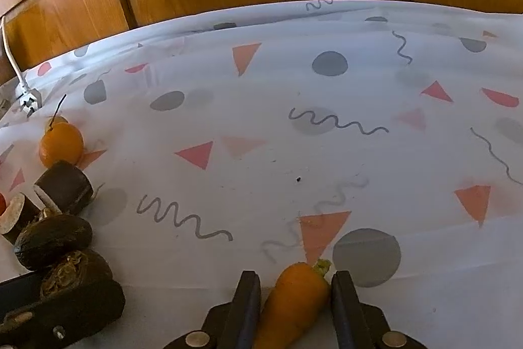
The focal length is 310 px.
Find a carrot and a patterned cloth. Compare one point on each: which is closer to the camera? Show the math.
Carrot: at (294, 304), depth ≈ 10.7 cm
Patterned cloth: at (465, 160), depth ≈ 16.6 cm
Compare the depths: 10.7 < 16.6
Answer: carrot
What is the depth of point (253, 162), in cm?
17.9
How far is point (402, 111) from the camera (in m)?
0.201
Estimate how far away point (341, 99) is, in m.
0.214
